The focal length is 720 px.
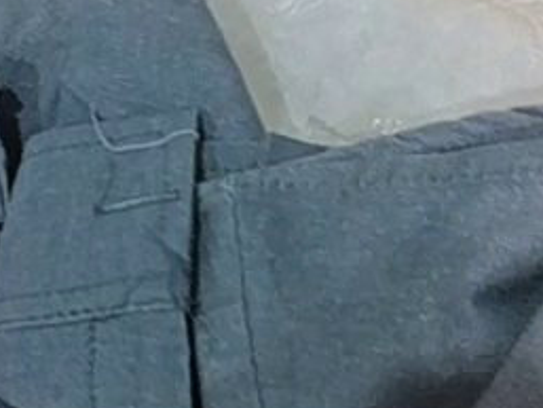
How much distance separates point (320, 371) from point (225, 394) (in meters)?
0.02

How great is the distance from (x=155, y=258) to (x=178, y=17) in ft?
0.21

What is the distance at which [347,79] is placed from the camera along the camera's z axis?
17.3 centimetres

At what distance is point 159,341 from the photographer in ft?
0.46

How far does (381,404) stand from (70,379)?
0.06 meters

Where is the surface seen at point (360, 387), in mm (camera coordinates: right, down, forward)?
(17, 35, 136)

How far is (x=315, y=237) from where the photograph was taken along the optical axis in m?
0.15

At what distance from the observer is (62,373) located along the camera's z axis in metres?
0.14

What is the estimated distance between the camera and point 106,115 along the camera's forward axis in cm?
16.8

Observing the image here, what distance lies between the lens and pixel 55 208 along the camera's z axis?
6.13 inches

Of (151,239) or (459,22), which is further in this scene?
(459,22)

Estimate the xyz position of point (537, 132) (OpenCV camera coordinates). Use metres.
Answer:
(0.059, -0.016, 0.151)

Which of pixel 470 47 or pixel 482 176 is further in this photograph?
pixel 470 47

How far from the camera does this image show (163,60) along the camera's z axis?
0.17 metres

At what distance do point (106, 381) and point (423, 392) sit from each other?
62mm

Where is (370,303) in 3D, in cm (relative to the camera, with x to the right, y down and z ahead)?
(2.0, 2.0, 14.2)

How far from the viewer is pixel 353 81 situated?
17.3cm

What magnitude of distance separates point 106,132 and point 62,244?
0.03m

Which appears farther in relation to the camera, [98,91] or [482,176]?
[98,91]

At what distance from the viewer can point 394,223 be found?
0.15 meters

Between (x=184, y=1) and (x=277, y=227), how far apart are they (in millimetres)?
65
